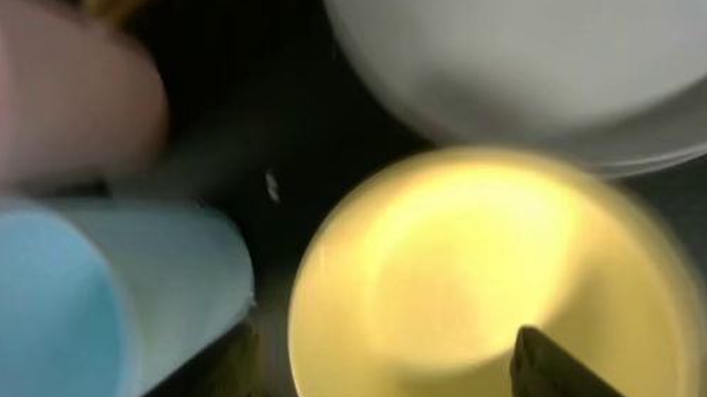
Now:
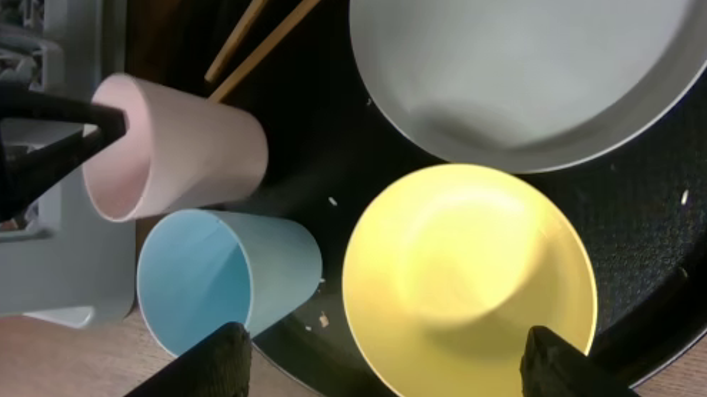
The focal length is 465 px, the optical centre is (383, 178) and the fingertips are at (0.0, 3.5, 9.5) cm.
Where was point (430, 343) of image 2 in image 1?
[405, 395]
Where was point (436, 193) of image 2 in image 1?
[422, 195]
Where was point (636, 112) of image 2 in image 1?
out of view
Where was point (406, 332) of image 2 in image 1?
[377, 384]
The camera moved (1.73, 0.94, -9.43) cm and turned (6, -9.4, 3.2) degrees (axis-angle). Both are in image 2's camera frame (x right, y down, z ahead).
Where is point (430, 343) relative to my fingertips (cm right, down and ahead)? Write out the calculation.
Match in image 1: (405, 395)
Lens distortion: small
Corrected for the turn = (405, 395) rotated by (-6, 9.4, -3.2) degrees = (501, 460)
Parallax in y = 460 - 343 = 117 px
Pixels from centre = 460 - 178 = 282 px
Depth = (focal length * move down - pixels from centre * move ahead) / parallax = (465 * 0.94 - 282 * (-9.43)) / 117 = (437.1 - (-2659.26)) / 117 = 3096.36 / 117 = 26.5 cm
Right of the camera = (x - centre x) * depth / focal length = (430 - 383) * 26.5 / 465 = 2.7 cm
Down from the camera = (y - centre y) * depth / focal length = (343 - 178) * 26.5 / 465 = 9.4 cm
Offset = (right, down, depth) - fingertips = (2.7, 9.4, 26.5) - (0.0, 3.5, 9.5) = (2.7, 5.9, 17.0) cm
Would the fingertips close on that exact spot? no
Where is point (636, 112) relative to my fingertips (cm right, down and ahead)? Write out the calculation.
Match in image 1: out of view, so can't triangulate
Depth ≈ 22.1 cm
Right of the camera = (x - centre x) * depth / focal length = (636 - 383) * 22.1 / 465 = 12.0 cm
Down from the camera = (y - centre y) * depth / focal length = (112 - 178) * 22.1 / 465 = -3.1 cm
Offset = (right, down, depth) - fingertips = (12.0, -3.1, 22.1) - (0.0, 3.5, 9.5) = (12.0, -6.6, 12.6) cm
Would the fingertips close on that exact spot? no
